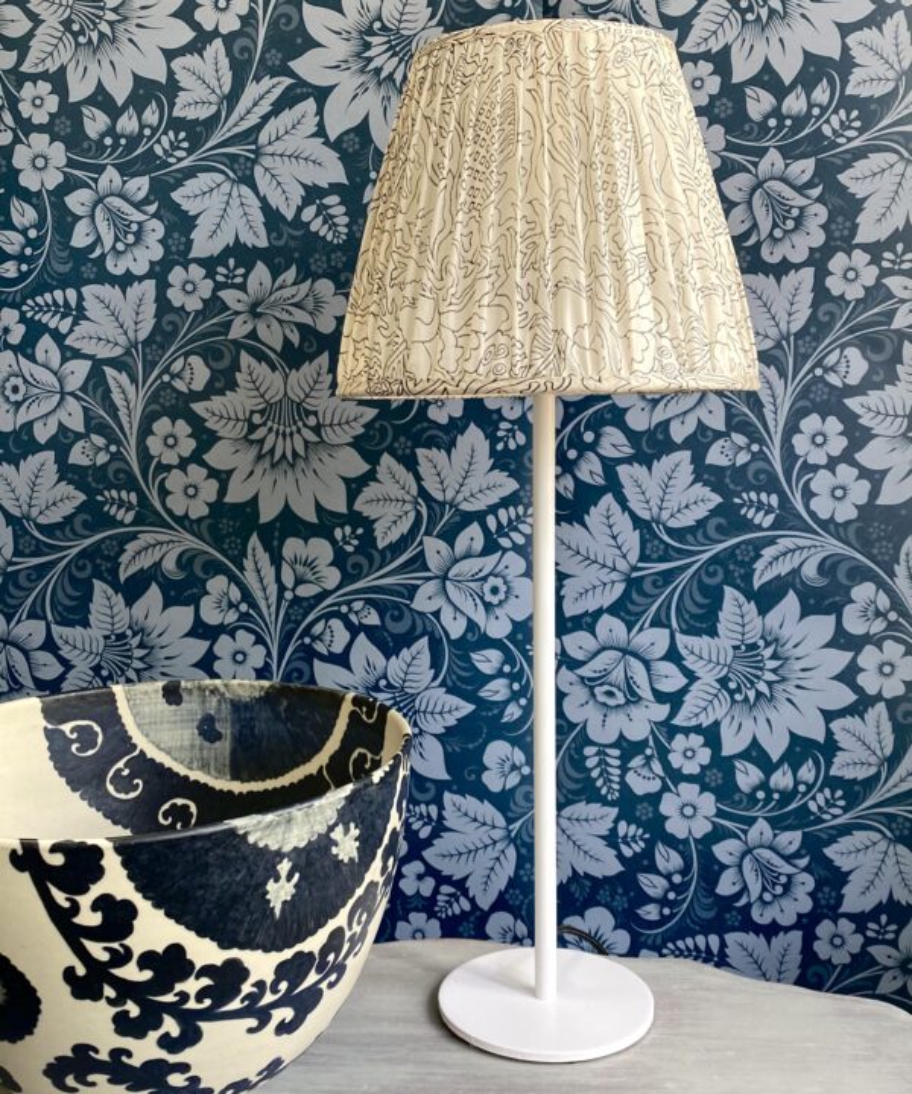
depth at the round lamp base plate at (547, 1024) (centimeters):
106.3
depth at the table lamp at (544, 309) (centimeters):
94.0
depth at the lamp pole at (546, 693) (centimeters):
108.8
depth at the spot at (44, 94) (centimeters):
125.4
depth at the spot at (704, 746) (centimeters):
125.5
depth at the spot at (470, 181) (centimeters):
96.6
